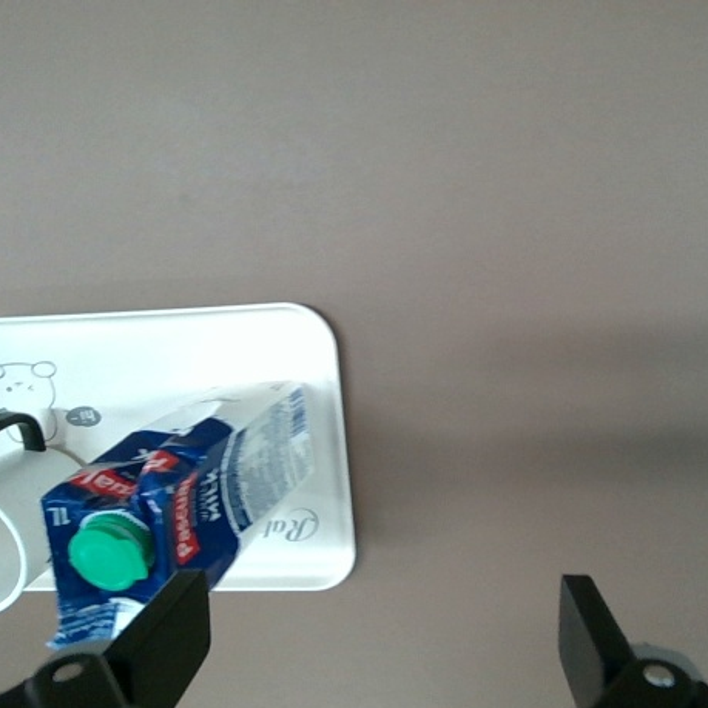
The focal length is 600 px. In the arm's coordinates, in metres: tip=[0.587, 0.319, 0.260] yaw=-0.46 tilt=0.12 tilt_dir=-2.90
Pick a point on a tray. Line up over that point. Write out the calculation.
Tray: at (94, 374)
Going straight down, the gripper lands at: (445, 384)
Offset right in the picture ≈ -0.260 m
Offset up in the picture ≈ 0.007 m
Picture right, in the arm's axes = (cos(yaw), sin(yaw)) = (cos(-0.46), sin(-0.46)) = (0.896, -0.444)
Picture up, in the arm's axes = (-sin(yaw), cos(yaw)) = (0.444, 0.896)
Move = offset right × picture right + offset up × picture up = -0.260 × (0.896, -0.444) + 0.007 × (0.444, 0.896) = (-0.230, 0.122) m
Target = tip + move = (0.587, 0.319) + (-0.230, 0.122) = (0.357, 0.441) m
Distance to move = √((-0.230)² + 0.122²) = 0.260 m
Already lined up (within 0.02 m)? 0.260 ≥ 0.02, so no
